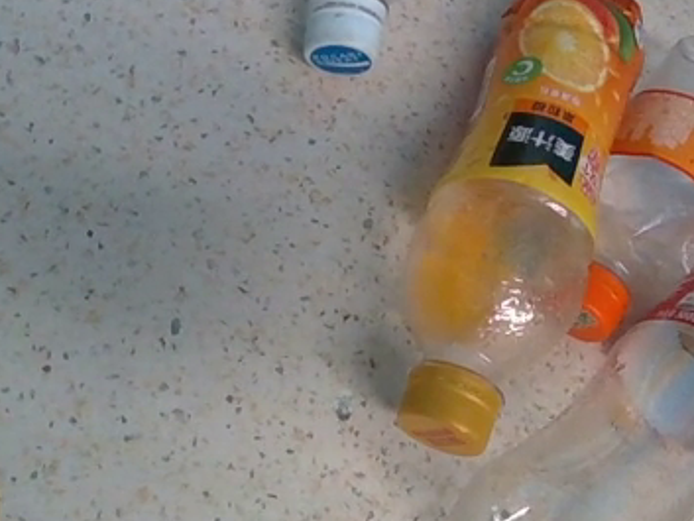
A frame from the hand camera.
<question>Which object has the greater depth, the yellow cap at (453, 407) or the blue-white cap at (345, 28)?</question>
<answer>the blue-white cap</answer>
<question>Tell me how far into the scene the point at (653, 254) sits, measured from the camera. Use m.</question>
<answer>0.299 metres</answer>
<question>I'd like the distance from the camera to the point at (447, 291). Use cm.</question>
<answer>24.5 centimetres</answer>
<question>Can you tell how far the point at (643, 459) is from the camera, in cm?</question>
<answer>25.3 centimetres</answer>
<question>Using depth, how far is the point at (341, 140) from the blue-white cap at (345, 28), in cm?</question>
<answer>4.5 centimetres</answer>
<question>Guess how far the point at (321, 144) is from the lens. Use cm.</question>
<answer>29.9 centimetres</answer>
